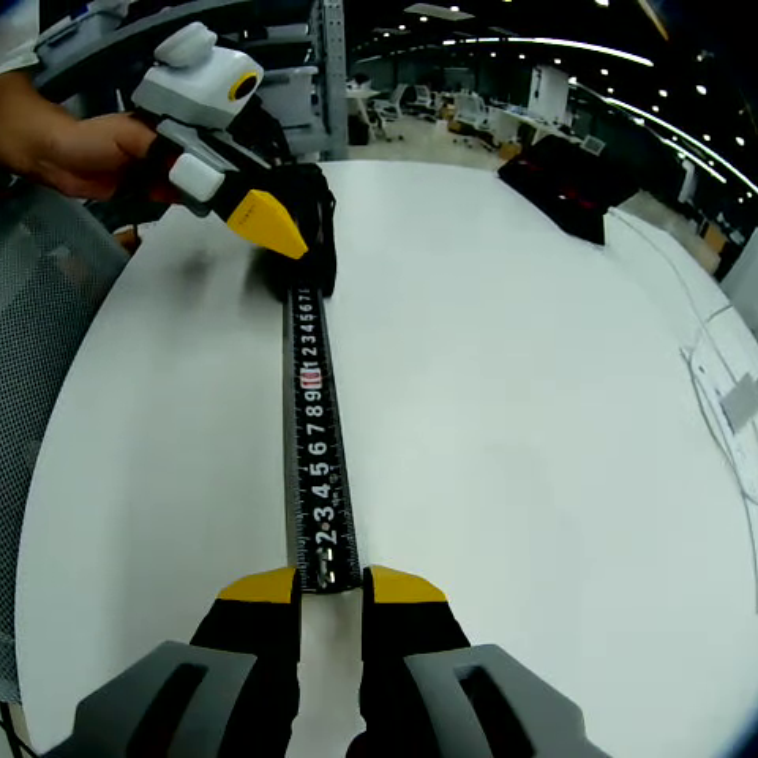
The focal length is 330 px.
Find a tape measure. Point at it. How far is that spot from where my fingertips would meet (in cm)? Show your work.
Where the fingertips would meet: pixel (343, 554), depth ≈ 12.5 cm
Tape measure: pixel (326, 559), depth ≈ 11.2 cm
Forward = object depth − fingertip depth = 11.2 − 12.5 = -1.3 cm
Right of the fingertips ≈ -0.7 cm
Down from the fingertips ≈ -0.4 cm
Straight-line distance = √(forward² + right² + down²) = √((-1.3)² + (-0.7)² + (-0.4)²) = 1.5 cm
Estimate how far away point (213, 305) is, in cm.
22.5
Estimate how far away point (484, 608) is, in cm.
11.7
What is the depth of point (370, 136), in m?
2.79
